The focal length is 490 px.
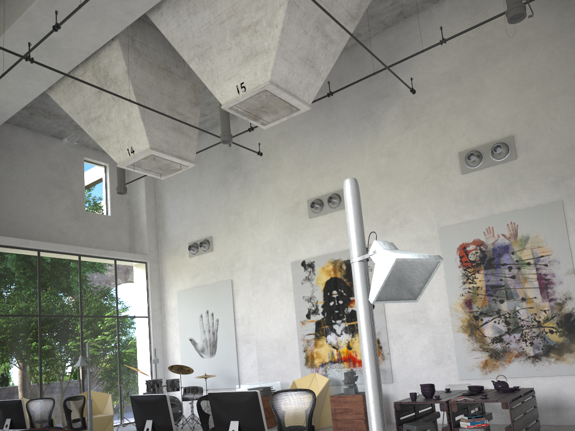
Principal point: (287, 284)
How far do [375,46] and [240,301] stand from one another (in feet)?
23.6

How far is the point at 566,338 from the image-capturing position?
848cm

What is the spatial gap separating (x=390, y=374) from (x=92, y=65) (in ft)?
28.9

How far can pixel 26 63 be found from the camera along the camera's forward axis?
32.4 ft

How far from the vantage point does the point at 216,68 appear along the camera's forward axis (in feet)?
27.7

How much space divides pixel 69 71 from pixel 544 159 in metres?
9.52

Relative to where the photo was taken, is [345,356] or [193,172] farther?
[193,172]

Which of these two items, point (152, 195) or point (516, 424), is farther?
point (152, 195)

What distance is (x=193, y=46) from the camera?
8610 mm

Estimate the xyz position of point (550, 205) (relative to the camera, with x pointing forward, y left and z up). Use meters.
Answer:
(8.75, -4.67, 1.39)

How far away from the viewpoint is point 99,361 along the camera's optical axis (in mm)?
33190

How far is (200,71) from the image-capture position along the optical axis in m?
8.65

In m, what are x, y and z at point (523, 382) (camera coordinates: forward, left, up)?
(8.86, -4.23, -1.77)

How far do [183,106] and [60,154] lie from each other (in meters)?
6.11

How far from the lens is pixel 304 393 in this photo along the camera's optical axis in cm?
588

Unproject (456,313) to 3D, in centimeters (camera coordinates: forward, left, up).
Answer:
(964, -330, -57)

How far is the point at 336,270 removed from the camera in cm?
1136

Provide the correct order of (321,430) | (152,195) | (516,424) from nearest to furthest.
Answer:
(516,424) → (321,430) → (152,195)

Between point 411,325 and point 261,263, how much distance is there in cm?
436

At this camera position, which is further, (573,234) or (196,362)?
(196,362)

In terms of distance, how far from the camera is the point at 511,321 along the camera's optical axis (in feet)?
29.6

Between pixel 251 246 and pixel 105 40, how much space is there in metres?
5.73

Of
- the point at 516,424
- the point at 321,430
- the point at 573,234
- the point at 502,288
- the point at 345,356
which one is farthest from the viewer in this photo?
the point at 345,356
